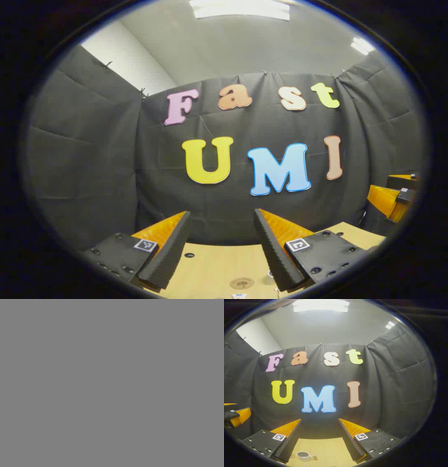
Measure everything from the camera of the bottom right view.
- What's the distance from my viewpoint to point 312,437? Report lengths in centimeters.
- Roughly 55.1 cm.
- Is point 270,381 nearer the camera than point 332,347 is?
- Yes.
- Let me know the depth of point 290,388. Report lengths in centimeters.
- Roughly 63.7 cm.
